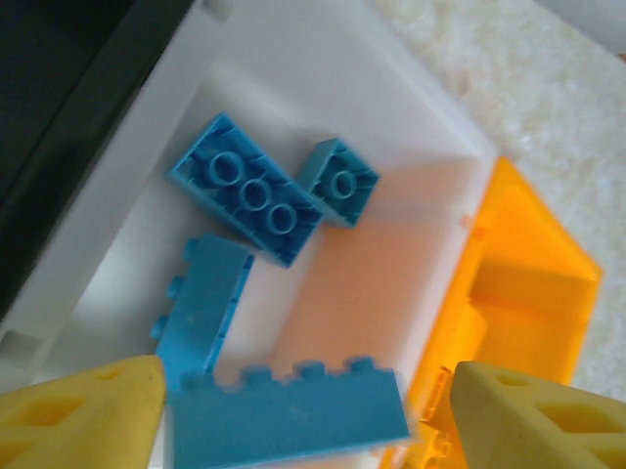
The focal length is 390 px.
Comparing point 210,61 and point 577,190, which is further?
point 577,190

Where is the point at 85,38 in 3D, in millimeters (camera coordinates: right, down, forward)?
(-83, -75, 143)

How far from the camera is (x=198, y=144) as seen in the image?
0.480 ft

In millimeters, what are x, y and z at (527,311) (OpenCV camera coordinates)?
(132, 44, 227)

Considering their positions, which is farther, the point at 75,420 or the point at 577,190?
the point at 577,190

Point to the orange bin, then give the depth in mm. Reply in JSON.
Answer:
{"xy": [528, 283], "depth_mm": 219}

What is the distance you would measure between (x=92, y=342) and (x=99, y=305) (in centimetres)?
1.7

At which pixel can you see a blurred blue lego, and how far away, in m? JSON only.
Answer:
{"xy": [289, 412], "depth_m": 0.096}

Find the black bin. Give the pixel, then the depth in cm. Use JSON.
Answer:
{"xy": [59, 88], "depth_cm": 14.0}

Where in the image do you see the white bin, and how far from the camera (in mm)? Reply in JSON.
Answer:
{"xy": [293, 40], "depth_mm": 129}

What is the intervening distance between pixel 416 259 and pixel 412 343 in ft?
0.11

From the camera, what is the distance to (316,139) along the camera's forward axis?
18.3 centimetres

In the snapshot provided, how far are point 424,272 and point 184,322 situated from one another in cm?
9.3

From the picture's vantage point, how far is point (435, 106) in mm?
139

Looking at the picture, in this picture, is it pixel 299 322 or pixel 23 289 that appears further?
pixel 299 322

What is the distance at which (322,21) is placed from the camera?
0.396 ft

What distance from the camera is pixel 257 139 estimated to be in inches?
6.88

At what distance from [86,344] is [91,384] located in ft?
0.30

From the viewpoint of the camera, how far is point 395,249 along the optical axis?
0.16 m

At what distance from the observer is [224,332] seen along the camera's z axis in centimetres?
14.6

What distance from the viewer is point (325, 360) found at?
0.527 ft
